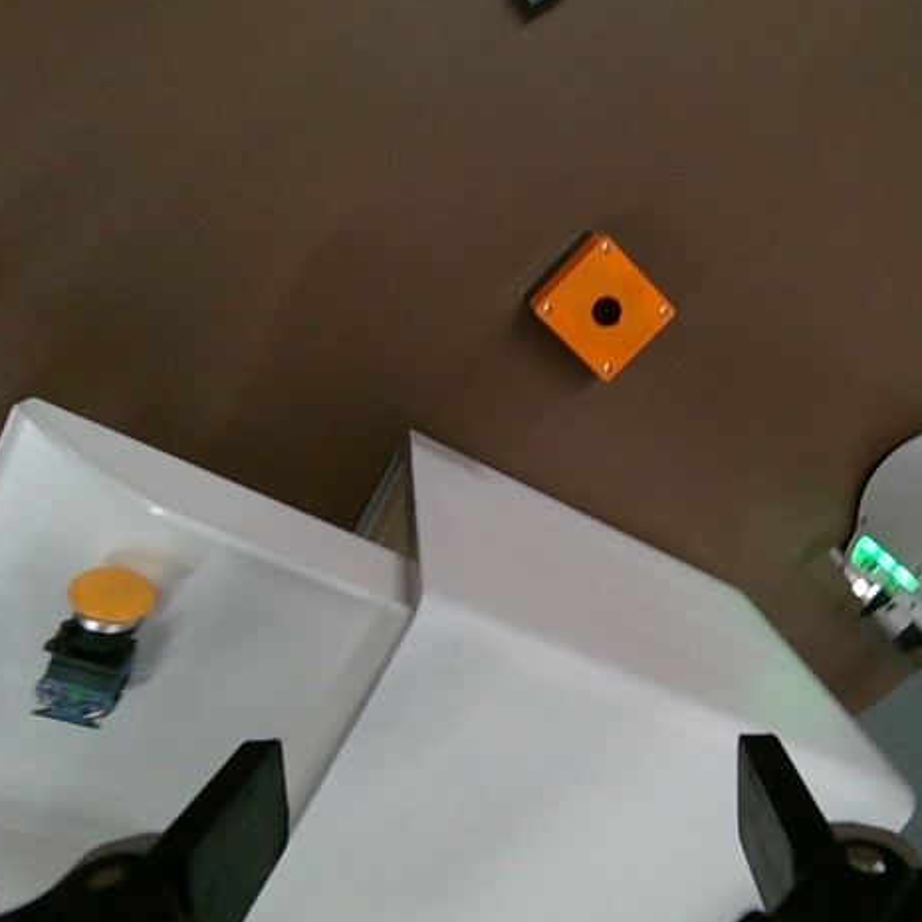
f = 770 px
> Compared with the jaws, is the orange box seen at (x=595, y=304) on the left or the right?
right
> L/R offset to the yellow cap from the tips? Report lengths in cm.
left 21.2
> Tool tip moves 10 cm along its heading. Still short of the yellow cap afterwards?
yes
> Estimate how much forward motion is left before the fingertips come level with the orange box. Report lengths in cm. Leave out the unit.
40.5
